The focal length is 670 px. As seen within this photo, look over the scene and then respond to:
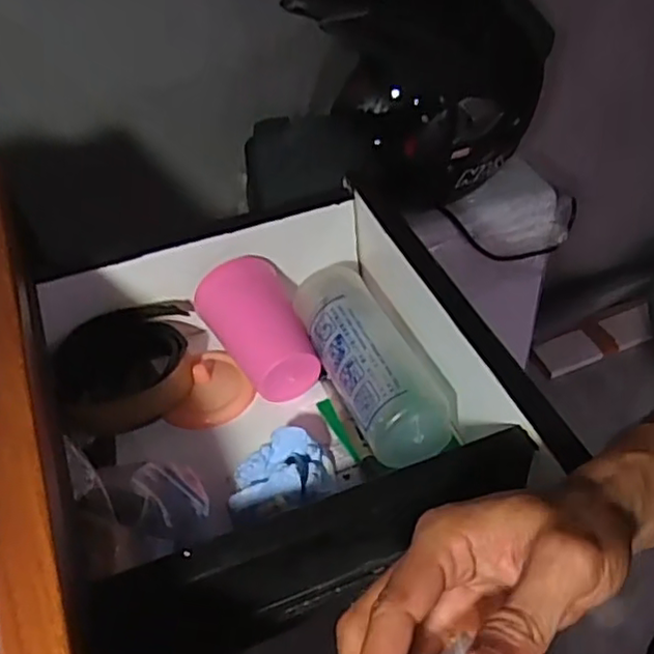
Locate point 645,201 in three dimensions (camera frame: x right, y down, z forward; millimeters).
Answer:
(675, -260, 1407)

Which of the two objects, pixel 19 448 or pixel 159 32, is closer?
pixel 19 448

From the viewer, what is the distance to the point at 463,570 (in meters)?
0.257

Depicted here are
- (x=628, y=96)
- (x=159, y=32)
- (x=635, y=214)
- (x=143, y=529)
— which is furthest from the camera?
(x=635, y=214)

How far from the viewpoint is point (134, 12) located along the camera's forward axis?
937 millimetres

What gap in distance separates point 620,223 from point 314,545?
4.250ft

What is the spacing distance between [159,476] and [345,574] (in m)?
0.136

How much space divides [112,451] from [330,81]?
59.9 centimetres

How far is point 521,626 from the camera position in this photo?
22.1 centimetres

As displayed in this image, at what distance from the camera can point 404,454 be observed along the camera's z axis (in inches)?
17.90

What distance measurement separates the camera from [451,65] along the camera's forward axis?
84.1 centimetres

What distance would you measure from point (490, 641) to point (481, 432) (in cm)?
26.5

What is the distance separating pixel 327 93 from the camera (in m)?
0.955

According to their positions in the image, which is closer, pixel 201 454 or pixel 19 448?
pixel 19 448

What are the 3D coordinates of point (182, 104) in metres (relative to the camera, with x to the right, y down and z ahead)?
(-0.199, -0.310, 1.062)

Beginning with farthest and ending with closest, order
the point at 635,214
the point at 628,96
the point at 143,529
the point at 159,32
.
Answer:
the point at 635,214 → the point at 628,96 → the point at 159,32 → the point at 143,529

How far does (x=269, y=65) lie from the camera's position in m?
0.939

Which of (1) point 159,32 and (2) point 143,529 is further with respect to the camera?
(1) point 159,32

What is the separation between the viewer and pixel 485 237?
36.93 inches

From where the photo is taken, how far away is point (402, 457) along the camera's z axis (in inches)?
17.95

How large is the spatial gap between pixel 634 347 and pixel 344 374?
3.689 ft

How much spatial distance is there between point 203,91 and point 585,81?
0.576m

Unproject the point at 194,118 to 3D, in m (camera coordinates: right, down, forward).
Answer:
(-0.187, -0.296, 1.080)
